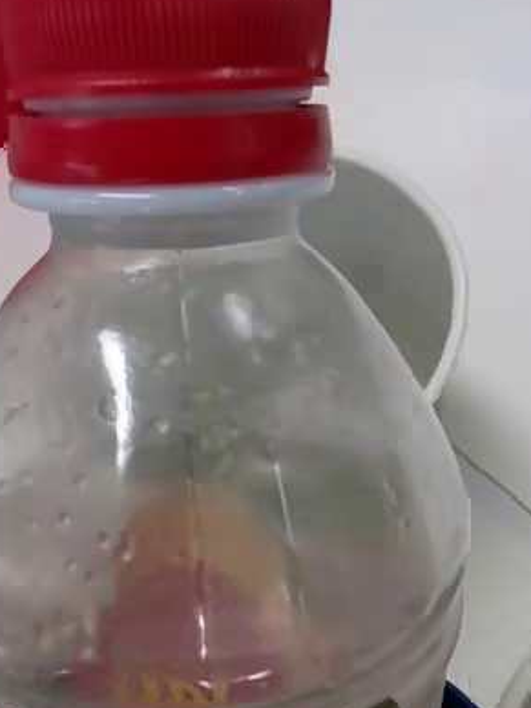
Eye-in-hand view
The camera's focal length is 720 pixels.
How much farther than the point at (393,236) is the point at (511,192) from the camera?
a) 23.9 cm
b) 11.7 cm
a
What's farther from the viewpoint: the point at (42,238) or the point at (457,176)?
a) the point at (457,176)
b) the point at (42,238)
b
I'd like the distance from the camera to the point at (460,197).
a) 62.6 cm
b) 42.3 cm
a
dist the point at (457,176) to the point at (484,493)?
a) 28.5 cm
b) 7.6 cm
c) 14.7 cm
a
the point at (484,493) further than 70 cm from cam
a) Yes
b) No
b
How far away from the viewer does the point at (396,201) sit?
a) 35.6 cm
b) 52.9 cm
a
